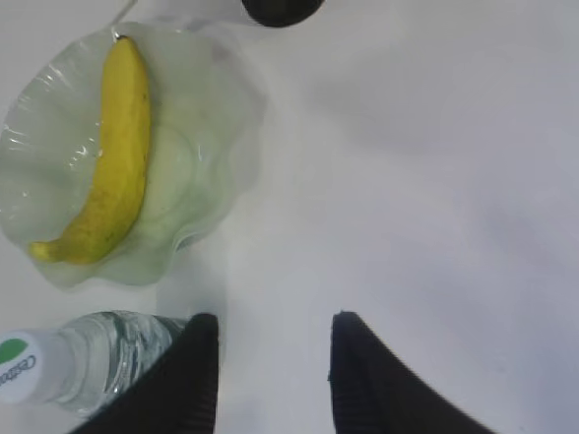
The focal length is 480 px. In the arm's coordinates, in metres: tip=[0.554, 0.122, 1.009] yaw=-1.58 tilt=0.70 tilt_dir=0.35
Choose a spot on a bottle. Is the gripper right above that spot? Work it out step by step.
Bottle: pixel (77, 366)
Going straight down, the gripper lands at: (361, 355)
Gap right in the picture ~ -0.116 m
Gap up in the picture ~ -0.007 m
Picture right, in the arm's axes = (cos(yaw), sin(yaw)) = (cos(-1.58), sin(-1.58)) = (-0.009, -1.000)
Picture up, in the arm's axes = (-sin(yaw), cos(yaw)) = (1.000, -0.009)
Move = gap right * picture right + gap up * picture up = -0.116 * (-0.009, -1.000) + (-0.007) * (1.000, -0.009) = (-0.006, 0.116) m
Goal = tip + move = (0.554, 0.122) + (-0.006, 0.116) = (0.548, 0.238) m
Length of the move = sqrt((-0.006)**2 + 0.116**2) = 0.116 m
Lined up (within 0.02 m)? 0.116 >= 0.02, so no
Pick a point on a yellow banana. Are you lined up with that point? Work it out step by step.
Yellow banana: pixel (109, 212)
Going straight down, the gripper lands at: (361, 355)
Gap right in the picture ~ -0.182 m
Gap up in the picture ~ 0.103 m
Picture right, in the arm's axes = (cos(yaw), sin(yaw)) = (cos(-1.58), sin(-1.58)) = (-0.009, -1.000)
Picture up, in the arm's axes = (-sin(yaw), cos(yaw)) = (1.000, -0.009)
Move = gap right * picture right + gap up * picture up = -0.182 * (-0.009, -1.000) + 0.103 * (1.000, -0.009) = (0.105, 0.181) m
Goal = tip + move = (0.554, 0.122) + (0.105, 0.181) = (0.659, 0.303) m
Length of the move = sqrt(0.105**2 + 0.181**2) = 0.209 m
Lined up (within 0.02 m)? 0.209 >= 0.02, so no
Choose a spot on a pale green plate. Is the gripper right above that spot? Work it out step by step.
Pale green plate: pixel (203, 110)
Going straight down, the gripper lands at: (361, 355)
Gap right in the picture ~ -0.121 m
Gap up in the picture ~ 0.196 m
Picture right, in the arm's axes = (cos(yaw), sin(yaw)) = (cos(-1.58), sin(-1.58)) = (-0.009, -1.000)
Picture up, in the arm's axes = (-sin(yaw), cos(yaw)) = (1.000, -0.009)
Move = gap right * picture right + gap up * picture up = -0.121 * (-0.009, -1.000) + 0.196 * (1.000, -0.009) = (0.197, 0.119) m
Goal = tip + move = (0.554, 0.122) + (0.197, 0.119) = (0.751, 0.241) m
Length of the move = sqrt(0.197**2 + 0.119**2) = 0.230 m
Lined up (within 0.02 m)? 0.230 >= 0.02, so no
